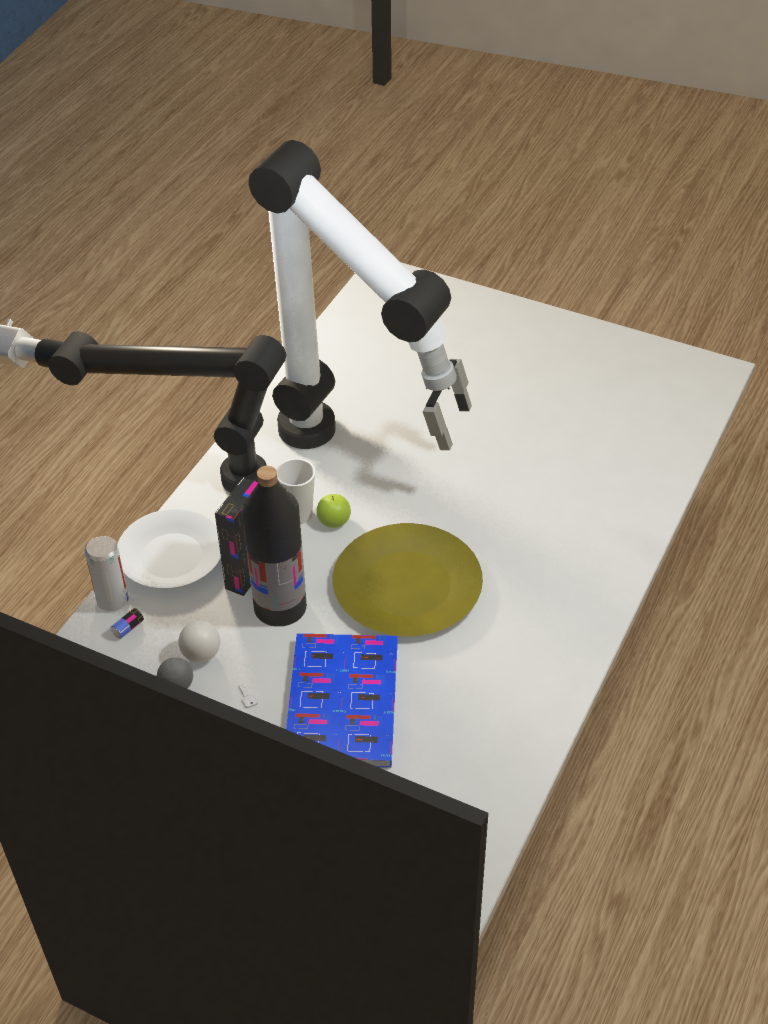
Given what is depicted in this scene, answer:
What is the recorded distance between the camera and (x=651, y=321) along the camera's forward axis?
4.296 meters

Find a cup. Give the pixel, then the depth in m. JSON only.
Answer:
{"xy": [299, 484], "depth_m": 2.424}

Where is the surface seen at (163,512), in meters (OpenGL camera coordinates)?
(-0.384, -0.001, -2.497)

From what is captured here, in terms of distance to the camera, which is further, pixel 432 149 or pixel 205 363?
pixel 432 149

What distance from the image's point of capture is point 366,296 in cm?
294.8

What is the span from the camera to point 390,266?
7.436ft

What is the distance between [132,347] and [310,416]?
0.363 m

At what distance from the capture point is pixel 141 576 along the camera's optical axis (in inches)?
94.79

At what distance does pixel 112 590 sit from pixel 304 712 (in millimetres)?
389

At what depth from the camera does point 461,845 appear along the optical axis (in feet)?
5.642

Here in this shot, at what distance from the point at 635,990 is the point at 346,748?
1.066 m

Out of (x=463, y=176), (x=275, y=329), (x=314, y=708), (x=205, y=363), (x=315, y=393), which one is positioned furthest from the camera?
(x=463, y=176)

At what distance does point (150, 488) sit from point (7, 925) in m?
1.275

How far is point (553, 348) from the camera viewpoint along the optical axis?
111.25 inches

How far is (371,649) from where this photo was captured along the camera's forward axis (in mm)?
2287

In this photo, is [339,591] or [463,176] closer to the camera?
[339,591]

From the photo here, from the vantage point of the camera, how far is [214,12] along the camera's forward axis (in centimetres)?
566.2

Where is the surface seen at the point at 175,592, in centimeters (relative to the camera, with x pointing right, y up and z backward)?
(-34.9, -13.5, -240.0)

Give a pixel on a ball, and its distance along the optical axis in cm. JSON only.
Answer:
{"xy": [199, 641], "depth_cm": 225.1}
